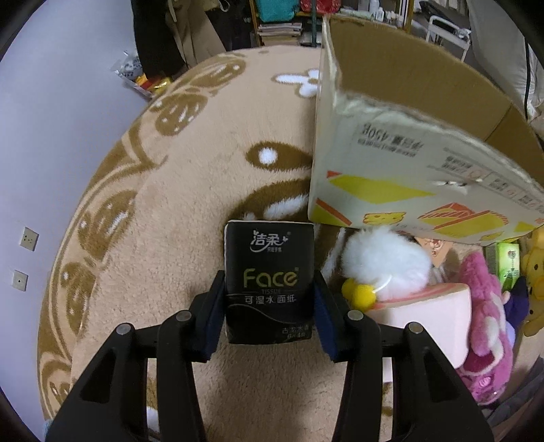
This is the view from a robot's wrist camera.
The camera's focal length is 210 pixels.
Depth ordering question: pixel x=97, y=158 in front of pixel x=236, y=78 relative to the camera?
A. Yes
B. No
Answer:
B
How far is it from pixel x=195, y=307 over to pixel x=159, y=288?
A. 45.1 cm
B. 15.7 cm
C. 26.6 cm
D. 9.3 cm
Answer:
D
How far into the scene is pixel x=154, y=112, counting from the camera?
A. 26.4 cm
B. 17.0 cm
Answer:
A
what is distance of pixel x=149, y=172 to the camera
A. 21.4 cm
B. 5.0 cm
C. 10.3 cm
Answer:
A
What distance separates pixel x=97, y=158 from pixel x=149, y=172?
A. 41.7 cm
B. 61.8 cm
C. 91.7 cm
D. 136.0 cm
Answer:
C
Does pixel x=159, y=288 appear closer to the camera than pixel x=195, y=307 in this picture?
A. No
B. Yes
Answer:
A
